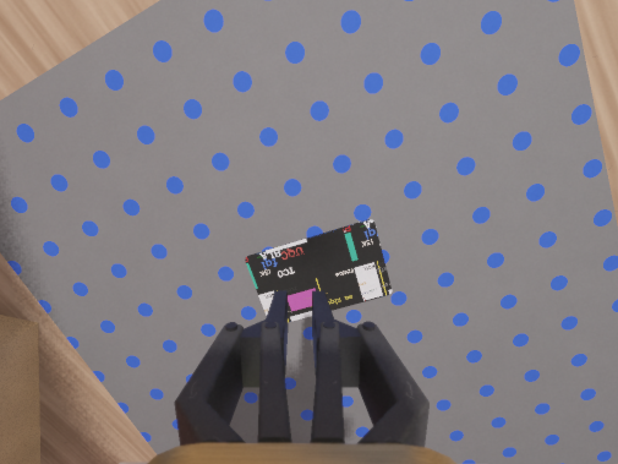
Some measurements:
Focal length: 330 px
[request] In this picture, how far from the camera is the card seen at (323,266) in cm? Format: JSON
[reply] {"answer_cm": 21.3}
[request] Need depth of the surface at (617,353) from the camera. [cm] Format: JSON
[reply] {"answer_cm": 23.6}
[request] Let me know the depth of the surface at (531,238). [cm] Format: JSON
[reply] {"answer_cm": 21.2}
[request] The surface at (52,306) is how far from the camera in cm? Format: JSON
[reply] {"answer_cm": 21.7}
